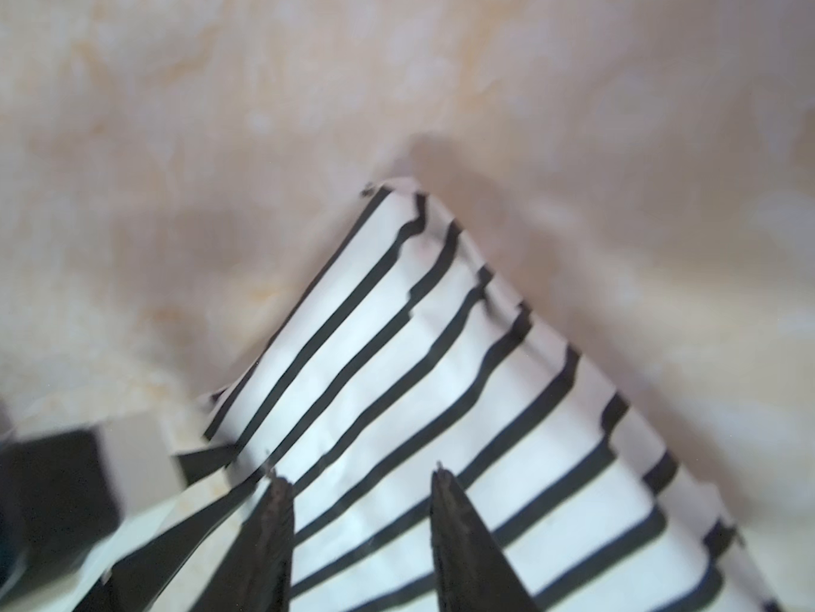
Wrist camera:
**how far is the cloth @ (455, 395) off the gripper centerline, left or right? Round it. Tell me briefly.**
0.04 m right, roughly.

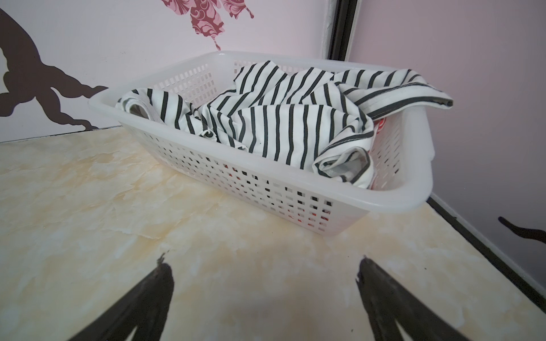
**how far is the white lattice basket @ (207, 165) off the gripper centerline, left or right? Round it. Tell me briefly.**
0.06 m left, roughly.

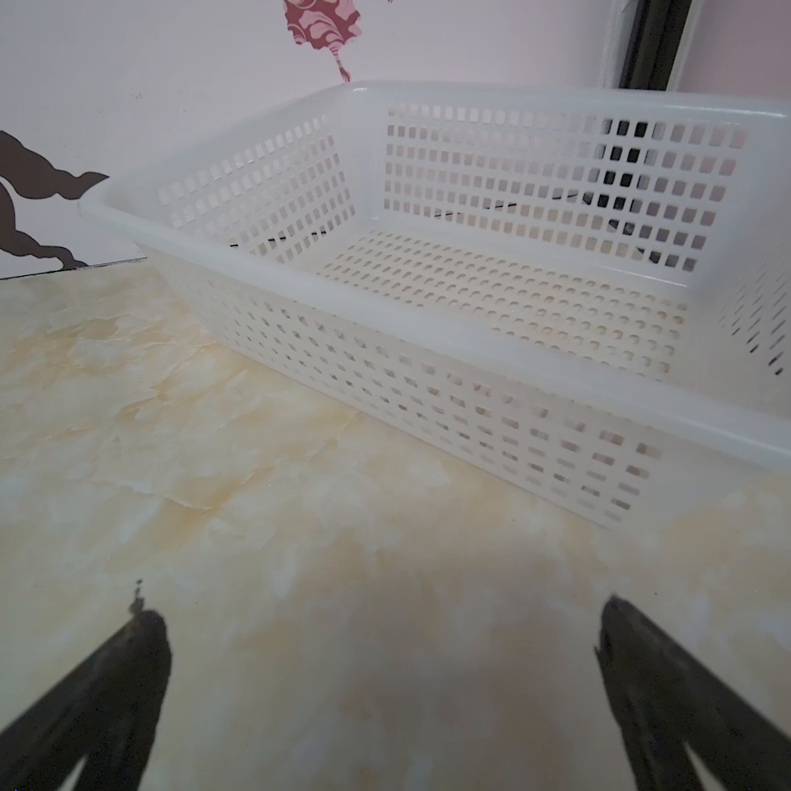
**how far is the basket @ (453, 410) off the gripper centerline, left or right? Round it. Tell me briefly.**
0.03 m right, roughly.

